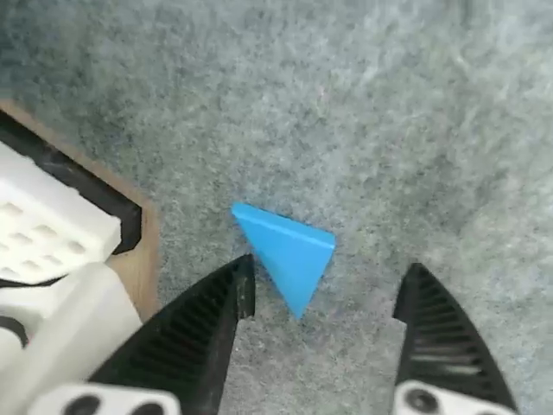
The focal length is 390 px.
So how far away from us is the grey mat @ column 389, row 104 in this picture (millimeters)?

107 mm

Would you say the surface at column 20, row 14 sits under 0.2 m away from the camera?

yes

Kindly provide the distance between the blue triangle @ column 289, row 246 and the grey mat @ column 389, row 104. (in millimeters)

52 mm

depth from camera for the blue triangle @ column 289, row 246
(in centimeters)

12.5 cm

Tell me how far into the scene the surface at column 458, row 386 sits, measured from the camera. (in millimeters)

78 mm

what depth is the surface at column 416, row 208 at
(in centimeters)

12.1 cm

